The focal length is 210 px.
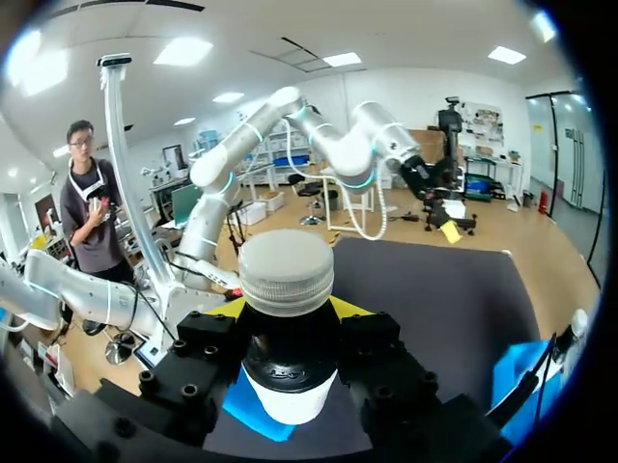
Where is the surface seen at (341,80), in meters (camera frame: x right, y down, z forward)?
(0.928, -3.065, 3.441)

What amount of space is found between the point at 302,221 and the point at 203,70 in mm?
2804

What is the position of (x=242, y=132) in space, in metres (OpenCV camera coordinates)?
(-0.174, -0.298, 0.590)

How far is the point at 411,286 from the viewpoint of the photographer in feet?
1.485

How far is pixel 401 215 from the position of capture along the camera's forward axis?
257.0 cm

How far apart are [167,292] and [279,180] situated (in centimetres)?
438.5

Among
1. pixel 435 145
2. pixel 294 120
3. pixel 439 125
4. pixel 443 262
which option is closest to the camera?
pixel 443 262

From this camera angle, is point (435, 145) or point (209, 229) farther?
point (435, 145)

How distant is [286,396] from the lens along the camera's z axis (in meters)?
0.086

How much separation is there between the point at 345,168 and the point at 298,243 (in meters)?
0.403

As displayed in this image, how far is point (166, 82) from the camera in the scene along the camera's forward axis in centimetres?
207.7

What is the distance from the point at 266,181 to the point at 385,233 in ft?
10.743

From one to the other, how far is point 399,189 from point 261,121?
3642 mm

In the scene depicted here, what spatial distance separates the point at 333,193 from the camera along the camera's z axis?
9.763 ft

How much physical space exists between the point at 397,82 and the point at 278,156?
3.176 meters

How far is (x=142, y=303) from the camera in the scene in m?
0.395

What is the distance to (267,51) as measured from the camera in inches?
81.91

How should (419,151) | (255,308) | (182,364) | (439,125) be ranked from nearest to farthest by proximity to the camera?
(182,364), (255,308), (419,151), (439,125)

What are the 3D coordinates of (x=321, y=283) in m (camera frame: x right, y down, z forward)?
(0.010, 0.023, 0.081)

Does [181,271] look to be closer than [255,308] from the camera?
No

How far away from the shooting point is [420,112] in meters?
3.036

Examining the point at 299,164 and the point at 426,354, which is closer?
the point at 426,354

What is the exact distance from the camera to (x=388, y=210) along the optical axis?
2.780 meters
